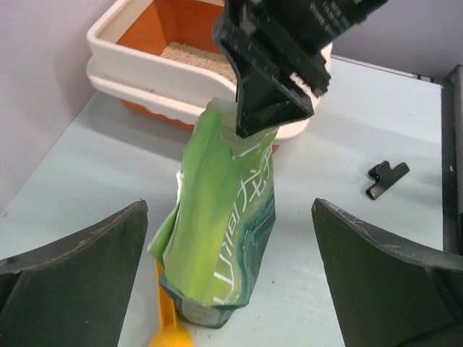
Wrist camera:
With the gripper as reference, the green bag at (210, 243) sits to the left.
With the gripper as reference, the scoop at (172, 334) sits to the left.
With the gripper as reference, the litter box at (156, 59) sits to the left.
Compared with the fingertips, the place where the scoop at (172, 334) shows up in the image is lower.
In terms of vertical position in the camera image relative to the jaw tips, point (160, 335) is further down.
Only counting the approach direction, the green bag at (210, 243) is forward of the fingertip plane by 18 millimeters.
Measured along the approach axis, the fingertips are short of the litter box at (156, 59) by 302 millimeters.
